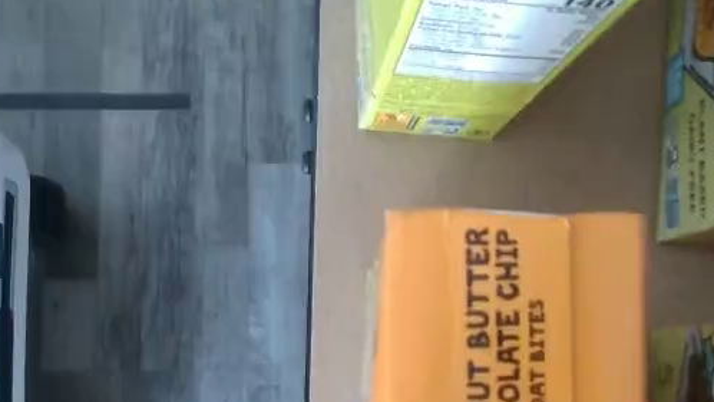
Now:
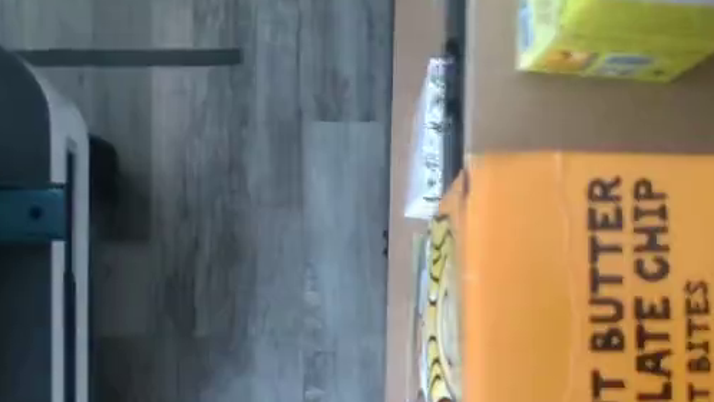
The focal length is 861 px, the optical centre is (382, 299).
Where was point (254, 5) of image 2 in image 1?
[202, 52]
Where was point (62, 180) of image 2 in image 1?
[0, 220]
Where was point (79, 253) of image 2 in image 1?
[17, 290]
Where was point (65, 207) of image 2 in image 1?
[2, 246]
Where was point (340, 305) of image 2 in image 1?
[284, 340]
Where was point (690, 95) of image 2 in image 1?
[512, 151]
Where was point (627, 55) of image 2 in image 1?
[443, 118]
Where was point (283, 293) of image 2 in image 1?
[227, 329]
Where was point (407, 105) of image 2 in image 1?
hidden
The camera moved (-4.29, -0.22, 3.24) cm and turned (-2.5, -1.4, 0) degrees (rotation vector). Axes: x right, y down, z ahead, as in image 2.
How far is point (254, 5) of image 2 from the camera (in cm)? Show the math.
Same point in image 1: (202, 52)
Lens distortion: small
Corrected for the turn = (202, 52) rotated by (2.5, 1.4, 0) degrees = (222, 12)
Shift in x = 222 − 254 = -32 px
Pixels from centre = 222 − 382 = -160 px
Depth = (focal length × move right − pixels from centre × move ahead) / shift = (861 × (-4.29) − (-160) × 3.24) / (-32) = (-3693.69 − (-518.4)) / (-32) = -3175.29 / (-32) = 99.2 cm
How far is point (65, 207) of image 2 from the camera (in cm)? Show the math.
Same point in image 1: (2, 246)
Lens distortion: small
Corrected for the turn = (2, 246) rotated by (2.5, 1.4, 0) degrees = (26, 209)
Shift in x = 26 − 65 = -39 px
Pixels from centre = 26 − 382 = -356 px
Depth = (focal length × move right − pixels from centre × move ahead) / shift = (861 × (-4.29) − (-356) × 3.24) / (-39) = (-3693.69 − (-1153.44)) / (-39) = -2540.25 / (-39) = 65.1 cm
